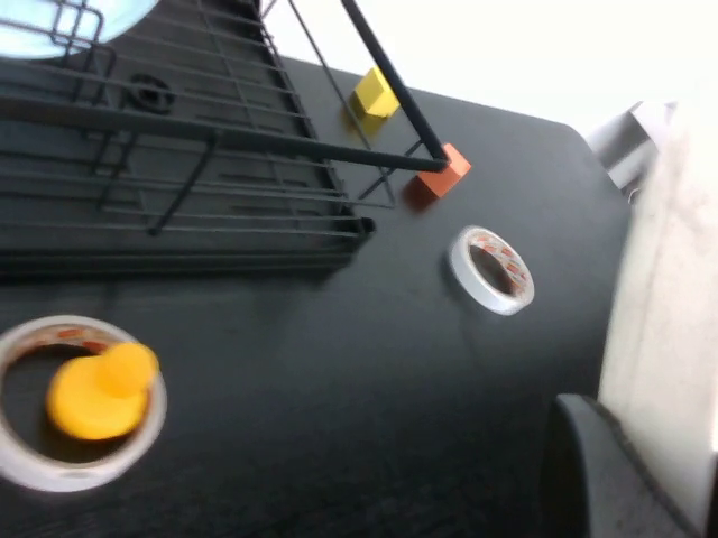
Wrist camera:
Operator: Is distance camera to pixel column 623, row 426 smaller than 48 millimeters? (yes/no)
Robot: No.
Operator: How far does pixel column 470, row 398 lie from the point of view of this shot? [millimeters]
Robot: 568 millimeters.
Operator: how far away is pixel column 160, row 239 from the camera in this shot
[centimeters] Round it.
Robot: 47 centimeters.
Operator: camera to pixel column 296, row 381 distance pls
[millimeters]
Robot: 477 millimeters.
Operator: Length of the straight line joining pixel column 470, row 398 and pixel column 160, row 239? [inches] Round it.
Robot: 11 inches.
